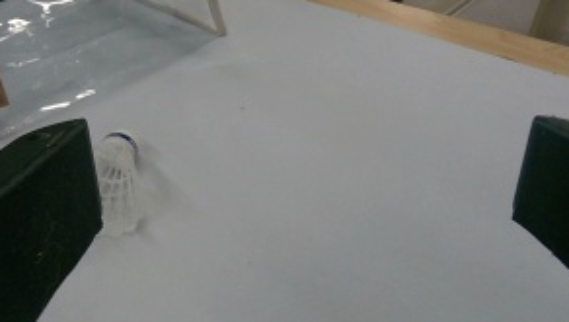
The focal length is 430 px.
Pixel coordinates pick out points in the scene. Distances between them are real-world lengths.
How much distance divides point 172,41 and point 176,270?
0.28 metres

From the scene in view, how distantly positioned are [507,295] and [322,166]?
133 millimetres

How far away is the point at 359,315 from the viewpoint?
21.9cm

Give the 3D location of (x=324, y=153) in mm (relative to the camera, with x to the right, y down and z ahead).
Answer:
(29, -6, 307)

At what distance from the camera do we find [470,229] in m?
0.25

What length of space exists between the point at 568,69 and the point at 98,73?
0.45 meters

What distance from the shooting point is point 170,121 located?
34.1cm

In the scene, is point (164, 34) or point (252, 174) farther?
point (164, 34)

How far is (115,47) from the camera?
0.43 meters

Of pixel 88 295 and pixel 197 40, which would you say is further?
pixel 197 40

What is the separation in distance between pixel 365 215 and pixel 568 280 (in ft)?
0.36

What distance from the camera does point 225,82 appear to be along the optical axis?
0.38m

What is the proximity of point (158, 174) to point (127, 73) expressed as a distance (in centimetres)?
15.0

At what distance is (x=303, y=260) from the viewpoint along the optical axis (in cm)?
24.3

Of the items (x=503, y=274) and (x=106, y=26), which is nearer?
(x=503, y=274)

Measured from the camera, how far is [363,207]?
0.883ft

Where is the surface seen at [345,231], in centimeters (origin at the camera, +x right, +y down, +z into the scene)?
(3.7, 4.2, 25.7)

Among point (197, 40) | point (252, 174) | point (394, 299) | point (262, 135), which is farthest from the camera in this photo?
point (197, 40)

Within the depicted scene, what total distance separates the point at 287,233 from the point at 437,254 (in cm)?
8.6

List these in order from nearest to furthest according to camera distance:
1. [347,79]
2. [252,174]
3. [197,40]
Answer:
[252,174], [347,79], [197,40]

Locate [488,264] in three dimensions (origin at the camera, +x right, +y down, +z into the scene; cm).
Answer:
(11.1, 5.6, 23.6)

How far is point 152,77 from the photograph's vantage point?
0.39 metres

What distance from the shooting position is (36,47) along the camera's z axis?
440 millimetres
